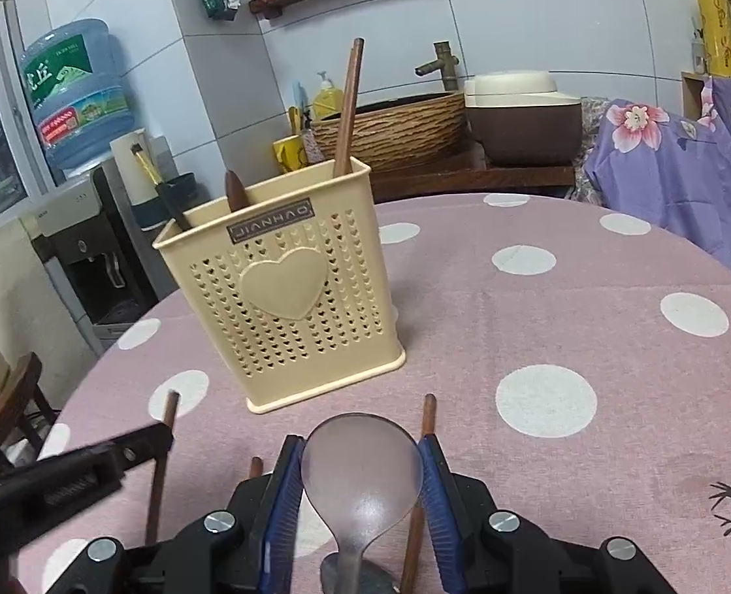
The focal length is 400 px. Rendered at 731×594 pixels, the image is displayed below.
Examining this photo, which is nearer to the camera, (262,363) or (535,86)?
(262,363)

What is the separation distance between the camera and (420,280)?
41.9cm

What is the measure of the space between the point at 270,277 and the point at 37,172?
3.779 ft

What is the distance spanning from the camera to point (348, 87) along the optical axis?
0.914 feet

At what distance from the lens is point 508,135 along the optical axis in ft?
2.213

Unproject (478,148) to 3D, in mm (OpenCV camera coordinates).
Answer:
(267, -358, 889)

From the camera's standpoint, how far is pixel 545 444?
0.709 ft

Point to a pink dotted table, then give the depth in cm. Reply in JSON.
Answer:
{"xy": [622, 328], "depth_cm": 28.3}

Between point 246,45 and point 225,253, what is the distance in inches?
43.73

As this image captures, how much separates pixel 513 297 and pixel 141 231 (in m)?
0.858

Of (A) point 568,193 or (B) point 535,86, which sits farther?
(A) point 568,193

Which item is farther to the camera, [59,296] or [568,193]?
[59,296]

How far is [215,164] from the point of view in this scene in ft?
3.127

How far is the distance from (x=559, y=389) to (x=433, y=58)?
1.099 m

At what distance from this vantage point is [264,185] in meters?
0.286

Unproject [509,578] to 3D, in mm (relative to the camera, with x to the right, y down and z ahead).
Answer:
(27, 51, 57)

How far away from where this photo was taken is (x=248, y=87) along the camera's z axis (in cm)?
103.6

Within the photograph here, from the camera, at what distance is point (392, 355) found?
30.9cm
